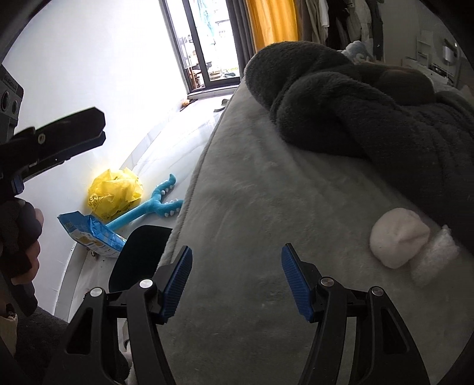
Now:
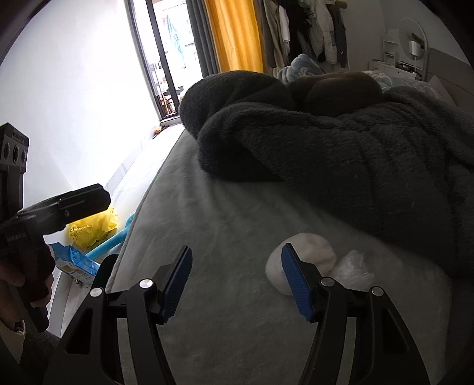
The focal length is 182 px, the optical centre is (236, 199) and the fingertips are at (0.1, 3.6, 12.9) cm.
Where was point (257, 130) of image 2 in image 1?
[358, 101]
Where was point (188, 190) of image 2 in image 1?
[265, 153]
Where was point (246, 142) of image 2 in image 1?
[345, 111]
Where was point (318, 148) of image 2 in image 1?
[407, 131]
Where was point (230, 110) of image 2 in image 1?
[328, 75]
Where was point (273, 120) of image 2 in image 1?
[370, 95]
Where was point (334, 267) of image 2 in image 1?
[428, 242]
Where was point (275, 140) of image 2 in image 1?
[375, 115]
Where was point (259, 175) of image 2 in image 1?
[338, 148]
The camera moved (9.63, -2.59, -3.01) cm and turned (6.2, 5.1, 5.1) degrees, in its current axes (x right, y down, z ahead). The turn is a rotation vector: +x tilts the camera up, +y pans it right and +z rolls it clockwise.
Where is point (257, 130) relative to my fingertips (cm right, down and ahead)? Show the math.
Match in image 1: (358, 101)
Lens distortion: too large to triangulate
Depth ≈ 21.6 cm
Right of the camera ≈ 2.6 cm
Down from the camera ≈ -8.7 cm
Offset = (right, down, depth) - fingertips = (2.6, -8.7, 21.6) - (0.1, 3.6, 12.9) = (2.5, -12.3, 8.7) cm
Would closing now pinch that exact spot? no
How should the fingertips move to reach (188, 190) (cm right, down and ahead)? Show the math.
Match in image 1: (265, 153)
Lens distortion: small
Without the rotation = (265, 153) rotated by (-6.2, -5.1, -5.1) degrees = (245, 172)
Disparity in x = 245 - 188 = 57 px
Pixels from centre = 245 - 236 = 9 px
Depth = (focal length × move right - pixels from centre × move ahead) / disparity = (182 × 9.63 - 9 × (-3.01)) / 57 = (1752.66 - (-27.09)) / 57 = 1779.75 / 57 = 31.2 cm
Right of the camera ≈ -8.4 cm
Down from the camera ≈ -1.6 cm
Offset = (right, down, depth) - fingertips = (-8.4, -1.6, 31.2) - (0.1, 3.6, 12.9) = (-8.5, -5.2, 18.3) cm
Would closing now pinch that exact spot? no
